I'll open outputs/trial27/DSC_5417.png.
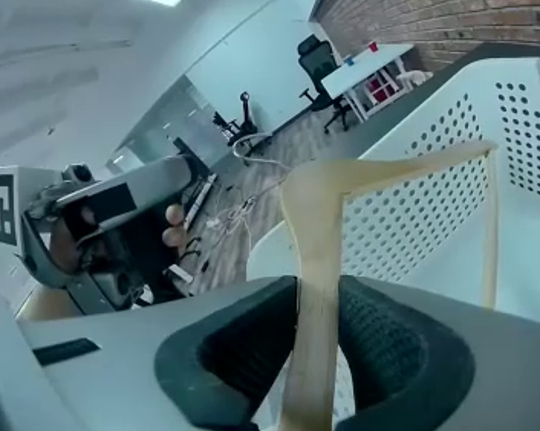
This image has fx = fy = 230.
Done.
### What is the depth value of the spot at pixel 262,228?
Approx. 2.44 m.

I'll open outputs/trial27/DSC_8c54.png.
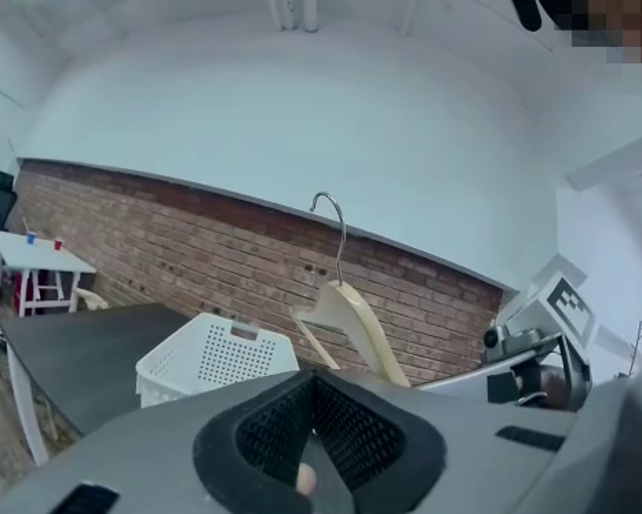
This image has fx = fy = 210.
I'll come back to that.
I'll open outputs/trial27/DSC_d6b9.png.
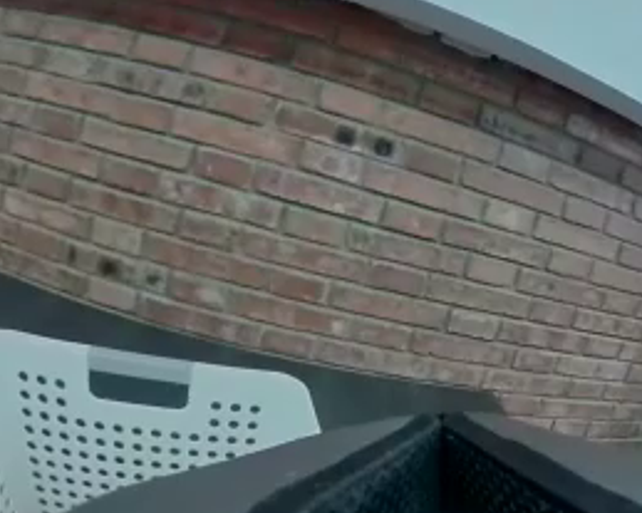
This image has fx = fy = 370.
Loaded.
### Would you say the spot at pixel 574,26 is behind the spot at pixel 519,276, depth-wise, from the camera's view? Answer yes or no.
No.

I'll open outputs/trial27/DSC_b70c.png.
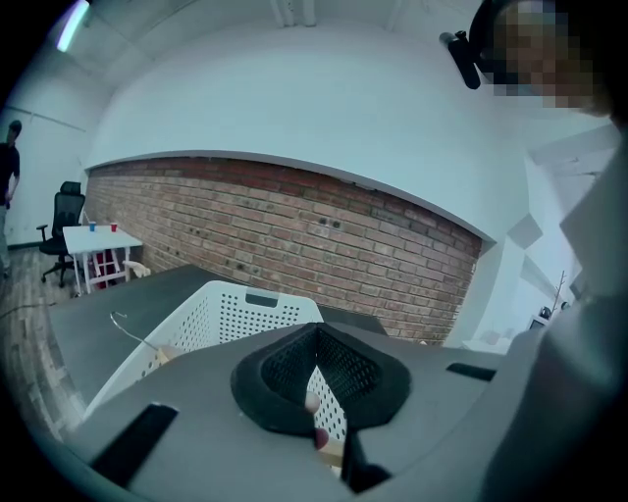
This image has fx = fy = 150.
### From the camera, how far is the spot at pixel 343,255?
Approx. 0.77 m.

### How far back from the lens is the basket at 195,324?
Approx. 0.23 m.

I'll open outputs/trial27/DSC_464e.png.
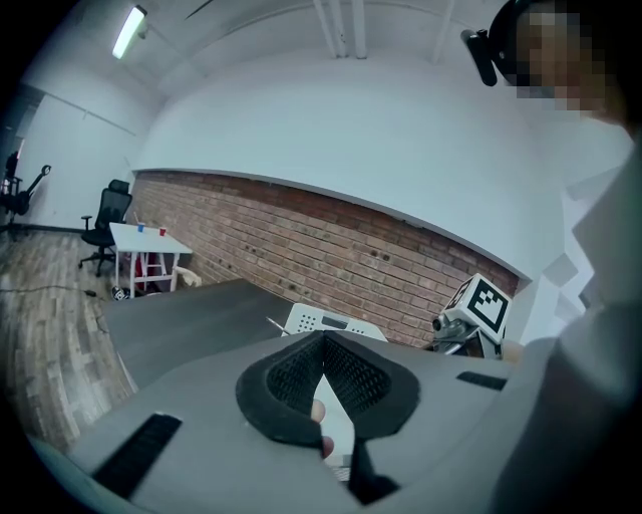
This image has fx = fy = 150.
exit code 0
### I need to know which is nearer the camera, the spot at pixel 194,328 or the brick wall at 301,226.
The spot at pixel 194,328.

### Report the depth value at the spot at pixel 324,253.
Approx. 0.88 m.

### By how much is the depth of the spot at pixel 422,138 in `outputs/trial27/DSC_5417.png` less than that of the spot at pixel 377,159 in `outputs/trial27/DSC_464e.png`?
0.48 m.

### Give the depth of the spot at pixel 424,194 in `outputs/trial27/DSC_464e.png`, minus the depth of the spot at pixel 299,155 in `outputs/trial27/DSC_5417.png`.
-2.42 m.

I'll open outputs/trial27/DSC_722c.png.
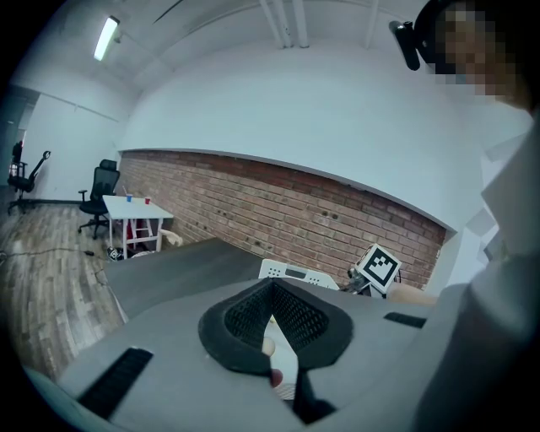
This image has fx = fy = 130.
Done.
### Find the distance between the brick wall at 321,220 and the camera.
Approx. 0.83 m.

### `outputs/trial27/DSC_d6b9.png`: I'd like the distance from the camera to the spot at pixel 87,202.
Approx. 0.72 m.

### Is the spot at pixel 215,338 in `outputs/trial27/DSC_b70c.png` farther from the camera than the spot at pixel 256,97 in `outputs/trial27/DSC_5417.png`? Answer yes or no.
No.

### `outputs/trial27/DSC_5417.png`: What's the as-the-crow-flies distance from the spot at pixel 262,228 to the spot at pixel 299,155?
Approx. 1.23 m.

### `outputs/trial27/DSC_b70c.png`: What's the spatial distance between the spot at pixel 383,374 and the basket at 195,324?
Approx. 0.33 m.

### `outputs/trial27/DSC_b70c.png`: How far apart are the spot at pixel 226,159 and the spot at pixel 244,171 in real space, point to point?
Approx. 0.17 m.

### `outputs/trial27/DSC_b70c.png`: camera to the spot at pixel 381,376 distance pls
Approx. 0.05 m.

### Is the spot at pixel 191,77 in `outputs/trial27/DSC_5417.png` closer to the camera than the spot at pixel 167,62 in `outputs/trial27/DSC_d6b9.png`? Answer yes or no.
No.

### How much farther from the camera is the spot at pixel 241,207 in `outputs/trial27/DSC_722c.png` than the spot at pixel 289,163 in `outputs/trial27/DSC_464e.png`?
0.19 m.

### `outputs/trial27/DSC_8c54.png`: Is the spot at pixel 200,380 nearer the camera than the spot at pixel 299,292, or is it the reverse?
The spot at pixel 200,380.

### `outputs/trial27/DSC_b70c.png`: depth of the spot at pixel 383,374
Approx. 0.05 m.

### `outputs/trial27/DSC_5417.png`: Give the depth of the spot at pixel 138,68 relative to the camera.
Approx. 3.71 m.

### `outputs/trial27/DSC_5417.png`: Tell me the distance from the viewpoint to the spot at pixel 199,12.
Approx. 3.06 m.

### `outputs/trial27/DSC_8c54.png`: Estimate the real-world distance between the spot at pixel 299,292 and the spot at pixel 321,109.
Approx. 0.96 m.

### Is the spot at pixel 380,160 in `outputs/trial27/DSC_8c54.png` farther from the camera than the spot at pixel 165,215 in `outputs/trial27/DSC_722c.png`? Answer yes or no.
No.

